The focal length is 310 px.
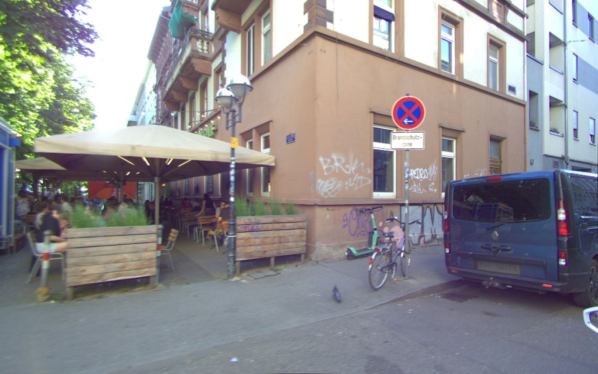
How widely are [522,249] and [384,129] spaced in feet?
17.9

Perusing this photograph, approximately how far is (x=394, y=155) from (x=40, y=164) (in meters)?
12.0

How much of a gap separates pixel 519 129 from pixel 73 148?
14.9 meters

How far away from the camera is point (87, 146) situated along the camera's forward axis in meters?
6.02

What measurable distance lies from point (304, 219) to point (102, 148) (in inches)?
171

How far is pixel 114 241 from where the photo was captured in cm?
477

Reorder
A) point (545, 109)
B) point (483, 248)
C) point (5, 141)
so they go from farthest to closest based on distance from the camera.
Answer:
point (545, 109)
point (5, 141)
point (483, 248)

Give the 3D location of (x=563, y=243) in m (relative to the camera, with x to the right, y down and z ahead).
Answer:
(3.43, 0.68, 4.01)

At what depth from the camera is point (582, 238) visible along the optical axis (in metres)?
4.28

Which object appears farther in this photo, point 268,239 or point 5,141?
point 5,141

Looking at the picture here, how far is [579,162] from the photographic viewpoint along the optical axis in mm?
16354

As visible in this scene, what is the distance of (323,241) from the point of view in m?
7.00

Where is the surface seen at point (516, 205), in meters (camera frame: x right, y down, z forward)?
(3.44, 0.24, 4.90)

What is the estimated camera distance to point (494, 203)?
17.0 ft

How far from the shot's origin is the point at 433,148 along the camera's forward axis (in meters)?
9.34

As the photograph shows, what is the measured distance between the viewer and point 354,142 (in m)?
7.60

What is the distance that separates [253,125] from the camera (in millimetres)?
9608

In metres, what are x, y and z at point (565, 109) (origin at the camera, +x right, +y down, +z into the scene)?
(13.19, -3.83, 15.33)

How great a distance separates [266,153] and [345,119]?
2.30 meters

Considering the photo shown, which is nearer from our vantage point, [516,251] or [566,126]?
[516,251]

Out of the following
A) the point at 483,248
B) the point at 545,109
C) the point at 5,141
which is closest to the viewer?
the point at 483,248

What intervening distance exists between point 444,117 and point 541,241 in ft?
20.5

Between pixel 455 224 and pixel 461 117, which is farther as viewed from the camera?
pixel 461 117
